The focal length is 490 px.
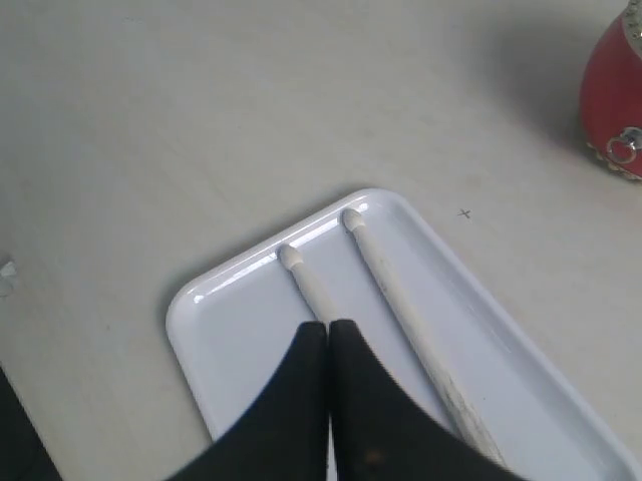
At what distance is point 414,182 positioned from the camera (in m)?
0.399

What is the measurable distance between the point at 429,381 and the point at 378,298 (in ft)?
0.209

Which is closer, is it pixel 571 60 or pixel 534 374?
pixel 534 374

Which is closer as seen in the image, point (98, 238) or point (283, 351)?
point (283, 351)

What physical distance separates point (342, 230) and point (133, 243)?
16.3 cm

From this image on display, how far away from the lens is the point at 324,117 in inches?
17.52

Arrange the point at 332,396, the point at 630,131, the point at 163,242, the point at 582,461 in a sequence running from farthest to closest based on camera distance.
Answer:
the point at 163,242
the point at 630,131
the point at 582,461
the point at 332,396

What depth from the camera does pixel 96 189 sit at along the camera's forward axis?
42.0cm

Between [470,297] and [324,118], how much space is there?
204mm

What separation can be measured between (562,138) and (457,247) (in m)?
0.139

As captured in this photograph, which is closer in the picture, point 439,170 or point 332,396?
point 332,396

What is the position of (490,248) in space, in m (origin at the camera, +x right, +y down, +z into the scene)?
(0.125, 0.019, 0.363)

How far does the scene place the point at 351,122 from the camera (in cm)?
44.0

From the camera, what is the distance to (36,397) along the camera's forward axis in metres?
0.330

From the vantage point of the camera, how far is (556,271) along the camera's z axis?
0.350 m

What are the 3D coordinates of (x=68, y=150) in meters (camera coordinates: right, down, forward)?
(-0.224, -0.064, 0.447)

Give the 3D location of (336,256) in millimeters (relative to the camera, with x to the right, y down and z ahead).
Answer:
(13, 25, 365)

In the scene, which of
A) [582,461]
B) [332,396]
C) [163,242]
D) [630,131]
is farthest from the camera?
[163,242]

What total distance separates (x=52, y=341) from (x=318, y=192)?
0.221 meters

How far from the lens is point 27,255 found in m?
0.390

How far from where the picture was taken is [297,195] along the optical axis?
0.401 m

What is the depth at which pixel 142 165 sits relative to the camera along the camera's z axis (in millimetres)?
431

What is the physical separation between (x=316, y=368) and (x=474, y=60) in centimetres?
44.2
